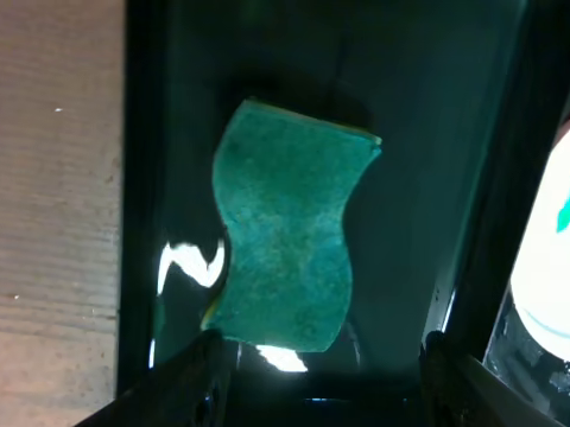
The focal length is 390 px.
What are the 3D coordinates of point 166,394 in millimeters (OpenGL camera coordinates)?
(-19, -29, -64)

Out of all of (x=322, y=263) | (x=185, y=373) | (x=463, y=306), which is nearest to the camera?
(x=185, y=373)

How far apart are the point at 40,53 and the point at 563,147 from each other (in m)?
0.262

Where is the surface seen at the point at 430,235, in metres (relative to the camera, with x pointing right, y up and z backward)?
(0.085, -0.013, -0.217)

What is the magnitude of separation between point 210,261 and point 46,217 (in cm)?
8.1

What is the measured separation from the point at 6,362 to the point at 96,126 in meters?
0.138

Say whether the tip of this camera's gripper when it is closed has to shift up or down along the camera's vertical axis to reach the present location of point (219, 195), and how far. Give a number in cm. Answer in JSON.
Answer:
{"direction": "up", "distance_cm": 4.2}

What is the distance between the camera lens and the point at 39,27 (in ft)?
0.580

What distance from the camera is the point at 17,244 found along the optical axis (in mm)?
203

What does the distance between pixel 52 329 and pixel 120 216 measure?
0.260ft

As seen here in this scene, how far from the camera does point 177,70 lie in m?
0.183

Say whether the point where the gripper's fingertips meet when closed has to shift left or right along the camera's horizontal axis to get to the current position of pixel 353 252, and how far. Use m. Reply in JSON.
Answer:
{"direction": "right", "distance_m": 0.030}

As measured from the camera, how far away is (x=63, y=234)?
0.666ft

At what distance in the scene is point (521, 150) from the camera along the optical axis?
18.3 centimetres

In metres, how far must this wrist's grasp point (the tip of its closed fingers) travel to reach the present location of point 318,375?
0.158

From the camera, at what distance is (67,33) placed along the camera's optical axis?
178mm

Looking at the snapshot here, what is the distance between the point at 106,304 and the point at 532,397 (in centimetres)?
28.7

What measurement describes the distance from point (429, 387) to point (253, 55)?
0.159m

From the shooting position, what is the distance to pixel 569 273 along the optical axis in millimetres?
230

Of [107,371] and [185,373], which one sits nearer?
[185,373]

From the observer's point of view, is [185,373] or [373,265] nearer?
[185,373]

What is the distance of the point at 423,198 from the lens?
210mm

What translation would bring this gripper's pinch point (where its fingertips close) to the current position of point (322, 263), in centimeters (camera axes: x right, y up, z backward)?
(0.9, 0.9, -9.2)

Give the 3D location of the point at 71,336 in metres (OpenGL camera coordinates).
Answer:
(-0.114, -0.066, -0.219)

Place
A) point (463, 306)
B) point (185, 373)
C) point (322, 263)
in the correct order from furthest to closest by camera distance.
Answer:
point (463, 306)
point (322, 263)
point (185, 373)

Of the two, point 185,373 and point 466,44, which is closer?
point 185,373

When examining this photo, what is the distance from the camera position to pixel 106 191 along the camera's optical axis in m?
0.199
